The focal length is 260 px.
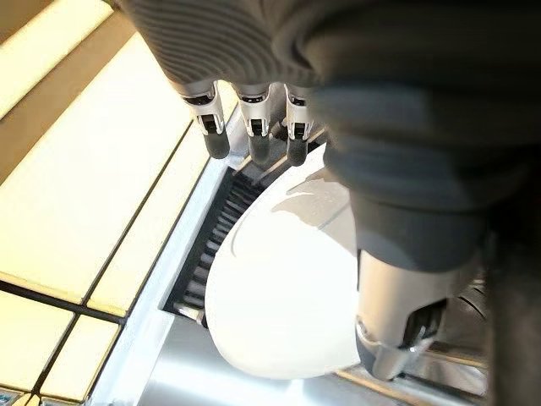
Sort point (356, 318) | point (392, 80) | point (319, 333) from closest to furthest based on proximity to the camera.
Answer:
point (392, 80), point (356, 318), point (319, 333)

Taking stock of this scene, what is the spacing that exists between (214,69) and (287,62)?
0.099 feet

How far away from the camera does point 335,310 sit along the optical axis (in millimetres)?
147

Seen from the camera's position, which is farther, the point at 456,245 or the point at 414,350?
the point at 414,350

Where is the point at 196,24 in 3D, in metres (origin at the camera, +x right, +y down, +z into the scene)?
(-0.019, -0.047, 0.065)

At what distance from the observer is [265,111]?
6.81 inches

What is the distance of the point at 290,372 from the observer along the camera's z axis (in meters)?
0.158

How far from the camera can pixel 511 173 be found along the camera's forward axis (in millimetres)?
52

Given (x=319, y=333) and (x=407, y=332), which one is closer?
(x=407, y=332)

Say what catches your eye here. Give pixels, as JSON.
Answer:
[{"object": "plate", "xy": [287, 288]}]

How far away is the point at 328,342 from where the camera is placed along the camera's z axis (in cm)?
14.7

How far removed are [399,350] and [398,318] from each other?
1.6 cm

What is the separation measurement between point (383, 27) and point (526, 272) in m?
0.055

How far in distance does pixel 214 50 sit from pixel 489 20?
0.061 m

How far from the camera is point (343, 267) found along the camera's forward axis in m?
0.151

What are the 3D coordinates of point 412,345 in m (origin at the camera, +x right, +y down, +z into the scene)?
(0.042, 0.040, 0.083)

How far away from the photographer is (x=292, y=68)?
6.7cm

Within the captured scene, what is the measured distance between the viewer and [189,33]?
6.8 cm
